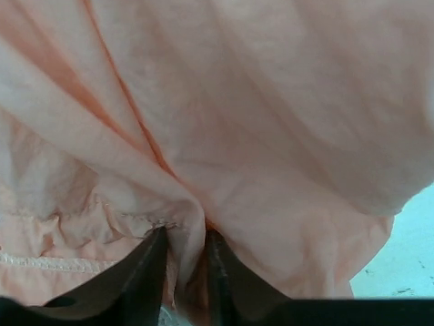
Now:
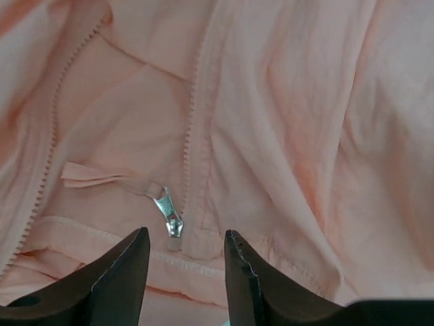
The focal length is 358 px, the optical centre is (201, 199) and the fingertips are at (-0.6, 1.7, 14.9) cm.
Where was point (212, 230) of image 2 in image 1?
[22, 214]
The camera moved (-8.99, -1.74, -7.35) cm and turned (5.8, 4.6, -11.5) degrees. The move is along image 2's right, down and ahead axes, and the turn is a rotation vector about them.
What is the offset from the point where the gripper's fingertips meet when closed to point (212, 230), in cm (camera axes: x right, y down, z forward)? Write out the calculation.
In image 1: (22, 214)
Lens distortion: small
Without the rotation = (22, 214) rotated by (-5.8, -4.6, 11.5) degrees = (-19, 211)
Shift in x = -19 − 212 = -231 px
Pixels from centre = -19 − 201 = -220 px
Depth = (focal length × move right − pixels from centre × move ahead) / shift = (358 × (-8.99) − (-220) × (-7.35)) / (-231) = (-3218.42 − 1617) / (-231) = -4835.42 / (-231) = 20.9 cm
Right of the camera = (x − centre x) × depth / focal length = (212 − 201) × 20.9 / 358 = 0.6 cm
Down from the camera = (y − centre y) × depth / focal length = (230 − 199) × 20.9 / 358 = 1.8 cm
Offset = (right, down, depth) − fingertips = (0.6, 1.8, 20.9) − (-0.6, 1.7, 14.9) = (1.2, 0.1, 6.0) cm
Between the fingers? no
